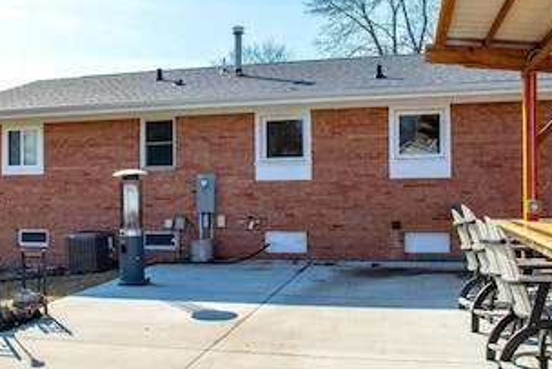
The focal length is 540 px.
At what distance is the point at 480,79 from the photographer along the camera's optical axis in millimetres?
10231

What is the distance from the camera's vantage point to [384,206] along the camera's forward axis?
10.5m

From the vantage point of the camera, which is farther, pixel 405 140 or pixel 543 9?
pixel 405 140

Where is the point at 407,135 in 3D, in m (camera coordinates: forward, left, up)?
(10.45, -2.52, 0.95)

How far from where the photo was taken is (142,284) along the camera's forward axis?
28.2 ft

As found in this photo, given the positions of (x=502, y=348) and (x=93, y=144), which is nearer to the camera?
(x=502, y=348)

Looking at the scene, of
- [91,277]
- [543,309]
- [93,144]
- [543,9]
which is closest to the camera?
[543,309]

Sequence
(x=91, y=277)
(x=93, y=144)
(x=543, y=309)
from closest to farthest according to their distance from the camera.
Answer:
(x=543, y=309)
(x=91, y=277)
(x=93, y=144)

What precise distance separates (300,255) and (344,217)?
1168 millimetres

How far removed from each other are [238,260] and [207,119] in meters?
3.02

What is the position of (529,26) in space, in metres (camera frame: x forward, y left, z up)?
(6.08, -2.81, 1.76)

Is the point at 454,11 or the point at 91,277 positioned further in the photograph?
the point at 91,277

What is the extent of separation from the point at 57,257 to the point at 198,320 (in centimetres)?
692

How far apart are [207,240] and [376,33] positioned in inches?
620

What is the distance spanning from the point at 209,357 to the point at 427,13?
20829 millimetres

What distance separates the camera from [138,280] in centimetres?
859

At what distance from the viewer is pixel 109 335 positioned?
5716mm

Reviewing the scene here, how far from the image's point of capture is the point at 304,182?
10823 mm

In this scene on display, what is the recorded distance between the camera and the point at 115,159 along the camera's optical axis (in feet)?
38.5

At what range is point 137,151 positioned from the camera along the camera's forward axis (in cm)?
1163

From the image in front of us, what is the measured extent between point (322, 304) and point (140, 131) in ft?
21.0

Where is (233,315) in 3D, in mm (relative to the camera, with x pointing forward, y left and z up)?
(6514, 522, -1572)

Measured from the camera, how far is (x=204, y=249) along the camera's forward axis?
10.9m
